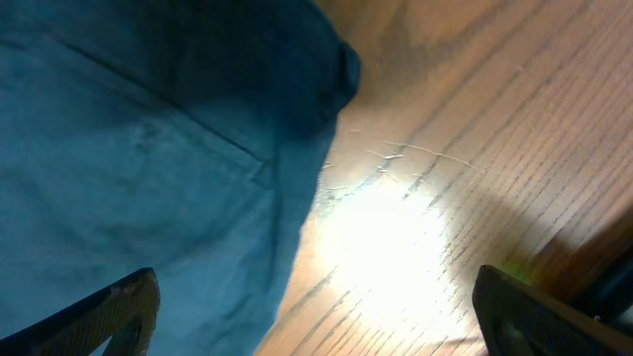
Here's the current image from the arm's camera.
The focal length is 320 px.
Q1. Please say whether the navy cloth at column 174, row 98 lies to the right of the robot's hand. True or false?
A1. False

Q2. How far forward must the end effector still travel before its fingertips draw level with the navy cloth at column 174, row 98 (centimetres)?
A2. 11.6 cm or so.

